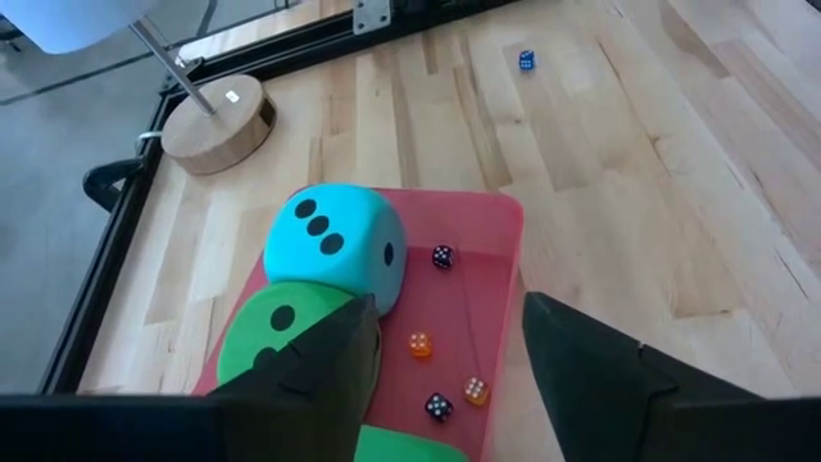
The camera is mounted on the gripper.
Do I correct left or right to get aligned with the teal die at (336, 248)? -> Left
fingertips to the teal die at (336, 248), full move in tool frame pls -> Left by 61 mm, down by 46 mm, forward by 156 mm
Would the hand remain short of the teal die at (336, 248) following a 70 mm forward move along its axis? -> Yes
